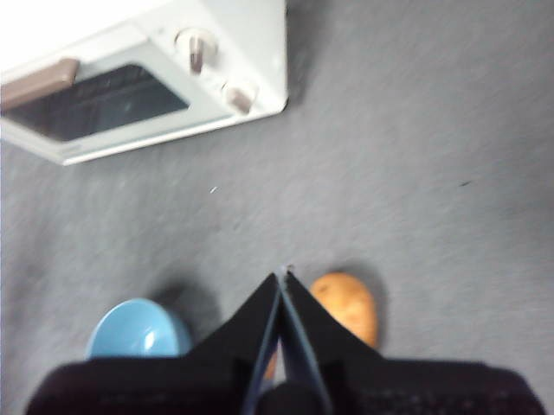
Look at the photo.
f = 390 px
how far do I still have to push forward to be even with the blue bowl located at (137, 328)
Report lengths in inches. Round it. The along-axis distance from the fingertips to the blue bowl located at (137, 328) works out to 10 in.
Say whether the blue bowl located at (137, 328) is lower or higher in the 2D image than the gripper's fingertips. In the 2D image, the blue bowl located at (137, 328) appears lower than the gripper's fingertips.
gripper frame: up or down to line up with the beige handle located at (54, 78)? In the end effector's frame, pointing straight at the beige handle located at (54, 78) requires the gripper to move up.
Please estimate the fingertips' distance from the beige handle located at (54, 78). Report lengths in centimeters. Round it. The beige handle located at (54, 78) is located 35 cm from the end effector's fingertips.
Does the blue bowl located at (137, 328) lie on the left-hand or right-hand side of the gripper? The blue bowl located at (137, 328) is positioned to the gripper's left.
